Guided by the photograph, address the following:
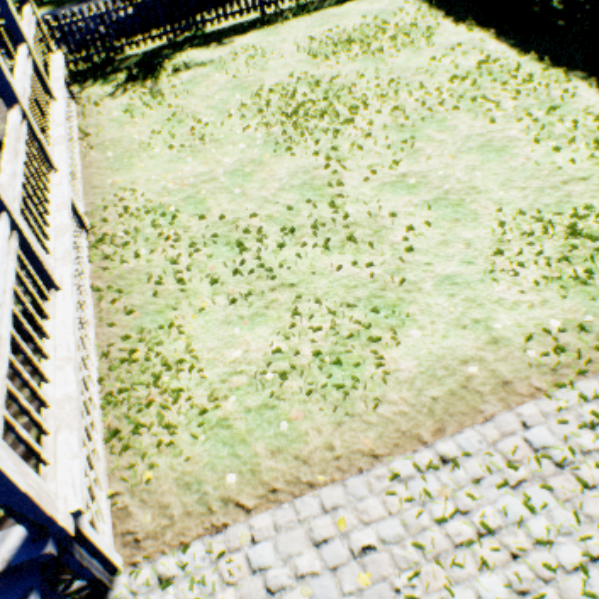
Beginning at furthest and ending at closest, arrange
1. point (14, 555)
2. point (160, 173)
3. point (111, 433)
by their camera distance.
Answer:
point (160, 173)
point (111, 433)
point (14, 555)

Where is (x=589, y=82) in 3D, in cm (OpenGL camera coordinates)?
(461, 349, -862)

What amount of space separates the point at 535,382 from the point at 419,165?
3.79m

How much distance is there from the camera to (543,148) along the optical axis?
7597 mm

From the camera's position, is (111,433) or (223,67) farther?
(223,67)

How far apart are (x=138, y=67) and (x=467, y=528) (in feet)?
38.4

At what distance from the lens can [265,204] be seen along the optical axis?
769 cm

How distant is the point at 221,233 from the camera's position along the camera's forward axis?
24.2 ft

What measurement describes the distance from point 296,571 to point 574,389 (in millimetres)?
2870

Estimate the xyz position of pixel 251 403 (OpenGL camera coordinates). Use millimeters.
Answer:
(-480, -1001, -5441)

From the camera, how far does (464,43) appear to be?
10329 millimetres

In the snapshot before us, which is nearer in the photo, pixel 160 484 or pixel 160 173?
pixel 160 484

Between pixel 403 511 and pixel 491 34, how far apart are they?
9.51 metres

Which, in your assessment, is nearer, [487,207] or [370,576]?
[370,576]

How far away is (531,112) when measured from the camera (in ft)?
27.1

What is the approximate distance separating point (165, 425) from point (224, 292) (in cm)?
184

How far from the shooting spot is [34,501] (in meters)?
3.39

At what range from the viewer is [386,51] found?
34.9 feet

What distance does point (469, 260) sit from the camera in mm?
6332

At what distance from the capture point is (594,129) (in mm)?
7584

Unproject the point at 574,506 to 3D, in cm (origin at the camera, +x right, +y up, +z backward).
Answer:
(210, -156, -438)

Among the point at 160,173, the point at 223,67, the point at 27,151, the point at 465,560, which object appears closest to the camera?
the point at 465,560

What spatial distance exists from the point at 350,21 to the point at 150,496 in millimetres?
11140
